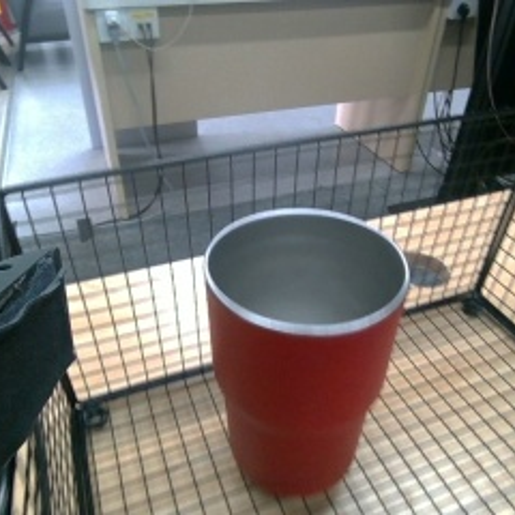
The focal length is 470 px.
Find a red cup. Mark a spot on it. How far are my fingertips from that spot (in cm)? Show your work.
Where the fingertips would meet: pixel (292, 266), depth ≈ 11.2 cm
Red cup: pixel (305, 271), depth ≈ 24.6 cm
Ahead = object depth - fingertip depth = 24.6 - 11.2 = 13.4 cm
Right of the fingertips ≈ 1.9 cm
Down from the fingertips ≈ 0.5 cm
Total distance = √(ahead² + right² + down²) = √(13.4² + 1.9² + 0.5²) = 13.5 cm
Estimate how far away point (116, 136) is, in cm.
148.8
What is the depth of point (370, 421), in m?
0.294
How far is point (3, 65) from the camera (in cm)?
291.9
